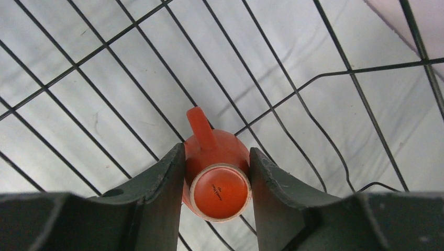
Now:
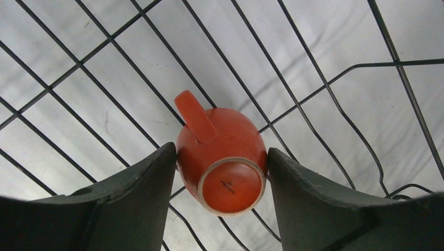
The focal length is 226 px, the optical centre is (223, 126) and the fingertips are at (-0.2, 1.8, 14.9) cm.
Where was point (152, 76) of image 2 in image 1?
[142, 80]
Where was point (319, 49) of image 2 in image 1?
[290, 62]
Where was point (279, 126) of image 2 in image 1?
[256, 127]
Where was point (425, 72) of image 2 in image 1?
[379, 83]
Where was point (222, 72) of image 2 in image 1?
[205, 80]
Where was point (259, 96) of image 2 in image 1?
[238, 101]
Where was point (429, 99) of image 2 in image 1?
[385, 108]
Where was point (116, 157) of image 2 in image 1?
[107, 156]
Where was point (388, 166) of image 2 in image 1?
[356, 167]
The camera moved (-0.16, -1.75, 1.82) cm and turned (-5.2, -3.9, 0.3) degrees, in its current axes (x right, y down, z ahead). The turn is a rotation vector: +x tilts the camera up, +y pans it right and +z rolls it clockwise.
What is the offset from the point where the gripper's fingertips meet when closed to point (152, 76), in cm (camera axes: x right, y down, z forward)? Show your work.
In image 1: (142, 80)
Lens distortion: small
Corrected for the turn = (142, 80) rotated by (5.2, 3.9, -0.3) degrees = (157, 60)
Shift in y = 60 − 76 = -16 px
Pixels from centre = 60 − 126 = -66 px
Depth = (focal length × move down − pixels from centre × move ahead) ÷ shift = (226 × (-1.75) − (-66) × 1.82) ÷ (-16) = (-395.5 − (-120.12)) ÷ (-16) = -275.38 ÷ (-16) = 17.2 cm
Right of the camera = (x − centre x) × depth ÷ focal length = (152 − 223) × 17.2 ÷ 226 = -5.4 cm
Down from the camera = (y − centre y) × depth ÷ focal length = (76 − 126) × 17.2 ÷ 226 = -3.8 cm
Offset = (right, down, depth) − fingertips = (-5.4, -3.8, 17.2) − (-0.2, 1.8, 14.9) = (-5.2, -5.6, 2.3) cm
Would closing now pinch that exact spot? no
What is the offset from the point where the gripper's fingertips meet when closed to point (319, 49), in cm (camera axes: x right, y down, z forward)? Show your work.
In image 1: (290, 62)
Lens distortion: small
Corrected for the turn = (290, 62) rotated by (5.2, 3.9, -0.3) degrees = (309, 37)
Shift in y = 37 − 49 = -12 px
Pixels from centre = 37 − 126 = -89 px
Depth = (focal length × move down − pixels from centre × move ahead) ÷ shift = (226 × (-1.75) − (-89) × 1.82) ÷ (-12) = (-395.5 − (-161.98)) ÷ (-12) = -233.52 ÷ (-12) = 19.5 cm
Right of the camera = (x − centre x) × depth ÷ focal length = (319 − 223) × 19.5 ÷ 226 = 8.3 cm
Down from the camera = (y − centre y) × depth ÷ focal length = (49 − 126) × 19.5 ÷ 226 = -6.6 cm
Offset = (right, down, depth) − fingertips = (8.3, -6.6, 19.5) − (-0.2, 1.8, 14.9) = (8.5, -8.4, 4.6) cm
Would closing now pinch that exact spot? no
